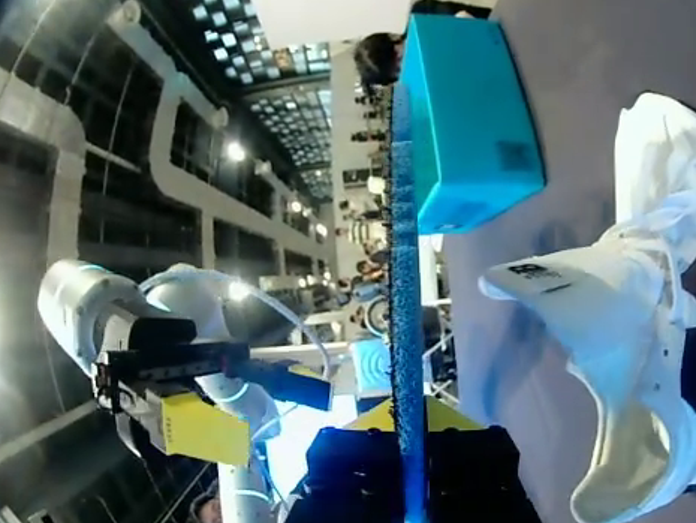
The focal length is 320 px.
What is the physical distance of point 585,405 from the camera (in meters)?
0.26

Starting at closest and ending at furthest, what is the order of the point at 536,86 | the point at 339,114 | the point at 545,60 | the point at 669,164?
the point at 669,164 < the point at 545,60 < the point at 536,86 < the point at 339,114

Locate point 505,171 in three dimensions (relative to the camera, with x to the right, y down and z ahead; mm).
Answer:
(183, -111, 332)

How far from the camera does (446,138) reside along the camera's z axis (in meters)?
0.34

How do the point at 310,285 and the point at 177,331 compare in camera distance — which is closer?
the point at 177,331

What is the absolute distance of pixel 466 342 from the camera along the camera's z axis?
76.7 cm

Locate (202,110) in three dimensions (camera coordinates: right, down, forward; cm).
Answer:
(-324.0, -317.5, 567.5)

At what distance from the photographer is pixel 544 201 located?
0.34 meters

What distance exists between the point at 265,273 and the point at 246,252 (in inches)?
26.90

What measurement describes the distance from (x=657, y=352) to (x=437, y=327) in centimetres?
275.3

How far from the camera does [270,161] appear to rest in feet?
24.66

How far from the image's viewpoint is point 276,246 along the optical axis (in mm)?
7520

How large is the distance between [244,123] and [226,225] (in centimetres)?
258.9

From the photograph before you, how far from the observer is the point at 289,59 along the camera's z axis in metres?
5.77

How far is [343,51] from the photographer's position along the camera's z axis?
562.8cm

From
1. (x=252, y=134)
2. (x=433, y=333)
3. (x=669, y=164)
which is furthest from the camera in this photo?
(x=252, y=134)

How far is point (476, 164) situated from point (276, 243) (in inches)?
293.33

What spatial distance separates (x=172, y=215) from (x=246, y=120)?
323.1 cm

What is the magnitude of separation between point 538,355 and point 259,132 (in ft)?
26.75

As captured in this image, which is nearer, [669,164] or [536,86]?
[669,164]

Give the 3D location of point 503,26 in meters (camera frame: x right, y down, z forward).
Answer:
(0.213, -0.374, 0.344)

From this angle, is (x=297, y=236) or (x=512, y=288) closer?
(x=512, y=288)

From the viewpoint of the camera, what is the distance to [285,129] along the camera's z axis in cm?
721.6
